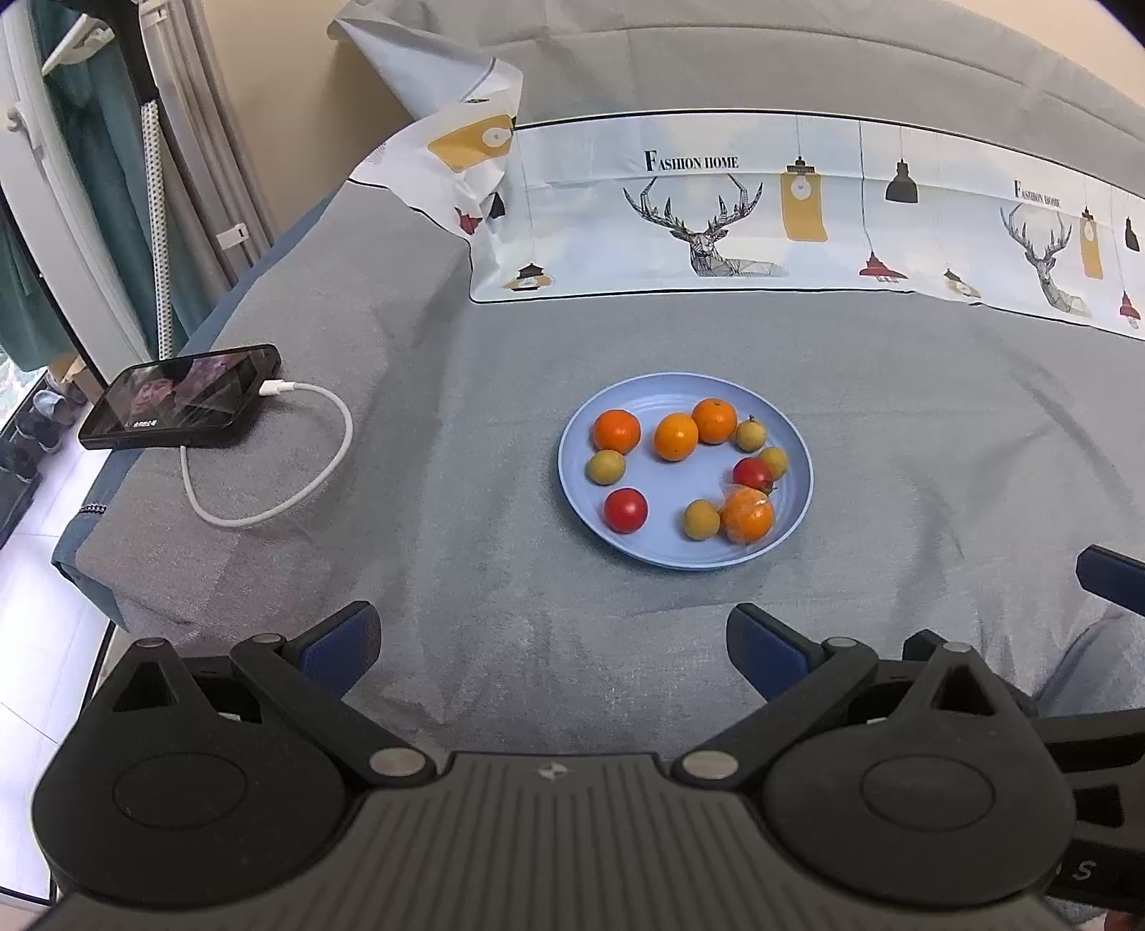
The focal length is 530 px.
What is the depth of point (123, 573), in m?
0.199
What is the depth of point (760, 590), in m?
0.342
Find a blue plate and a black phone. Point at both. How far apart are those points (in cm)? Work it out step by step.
Blue plate: pixel (670, 486), depth ≈ 40.5 cm
Black phone: pixel (200, 399), depth ≈ 26.6 cm
Gap in the image plane ≈ 30.6 cm
Depth gap = 40.5 - 26.6 = 13.9 cm
Straight-line distance = √(gap in the image plane² + depth gap²) = √(30.6² + 13.9²) = 33.6 cm
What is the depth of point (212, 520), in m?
0.226
